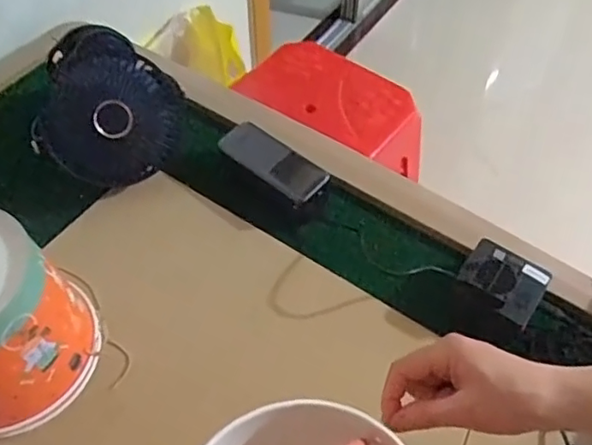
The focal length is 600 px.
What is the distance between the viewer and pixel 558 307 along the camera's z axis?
1.955 ft

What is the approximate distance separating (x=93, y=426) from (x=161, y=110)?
34.2 cm

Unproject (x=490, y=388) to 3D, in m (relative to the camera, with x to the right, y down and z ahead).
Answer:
(0.125, 0.107, 0.389)

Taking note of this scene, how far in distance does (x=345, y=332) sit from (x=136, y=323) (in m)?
0.208

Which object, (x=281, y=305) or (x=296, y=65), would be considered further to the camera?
(x=296, y=65)

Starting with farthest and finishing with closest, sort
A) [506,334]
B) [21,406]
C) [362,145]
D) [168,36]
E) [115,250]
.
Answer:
[168,36], [362,145], [115,250], [506,334], [21,406]

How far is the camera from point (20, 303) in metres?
0.466

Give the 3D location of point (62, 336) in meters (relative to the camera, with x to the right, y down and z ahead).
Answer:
(-0.199, 0.097, 0.513)

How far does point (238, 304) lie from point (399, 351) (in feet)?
0.553

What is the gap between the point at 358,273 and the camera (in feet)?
2.044

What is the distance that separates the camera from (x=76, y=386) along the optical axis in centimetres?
54.5

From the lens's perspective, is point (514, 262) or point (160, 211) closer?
point (514, 262)

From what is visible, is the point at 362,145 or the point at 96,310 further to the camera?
the point at 362,145

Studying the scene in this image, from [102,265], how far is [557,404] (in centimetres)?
45.1

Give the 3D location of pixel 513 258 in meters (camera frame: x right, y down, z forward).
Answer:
(0.217, 0.035, 0.601)

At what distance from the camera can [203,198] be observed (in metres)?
0.693

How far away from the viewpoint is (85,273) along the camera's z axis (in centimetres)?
62.5

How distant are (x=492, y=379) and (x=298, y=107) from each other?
0.698 metres

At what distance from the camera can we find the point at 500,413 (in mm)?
387

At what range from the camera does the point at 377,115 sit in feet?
3.318

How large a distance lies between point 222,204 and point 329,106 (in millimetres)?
400

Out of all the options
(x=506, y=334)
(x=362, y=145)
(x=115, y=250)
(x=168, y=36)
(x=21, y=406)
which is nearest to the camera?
(x=21, y=406)

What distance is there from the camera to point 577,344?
0.567 metres
